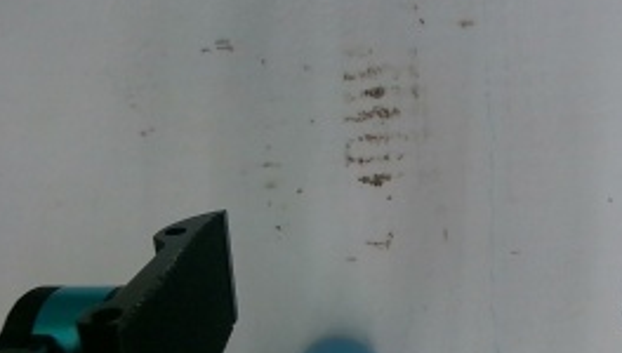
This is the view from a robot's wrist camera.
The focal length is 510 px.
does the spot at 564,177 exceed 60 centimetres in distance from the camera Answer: No
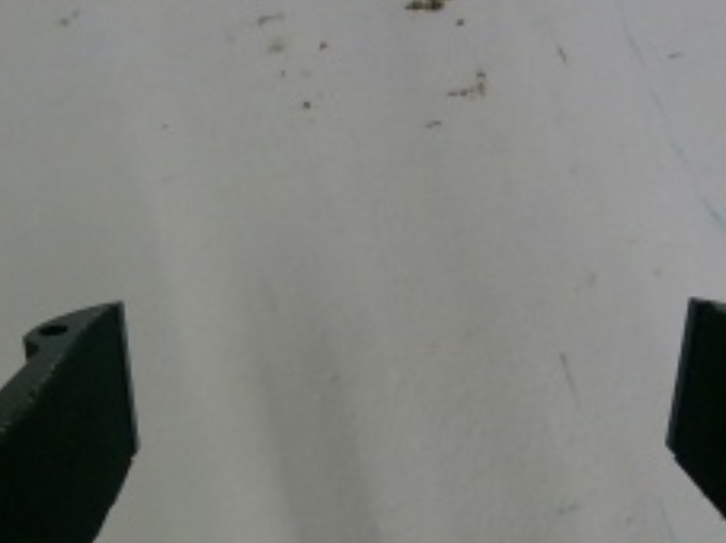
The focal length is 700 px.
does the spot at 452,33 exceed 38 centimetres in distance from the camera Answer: No
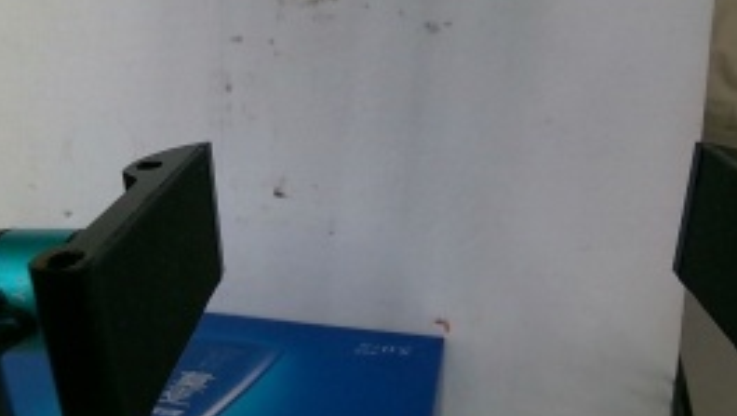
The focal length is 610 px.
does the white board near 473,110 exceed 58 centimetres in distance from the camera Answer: No
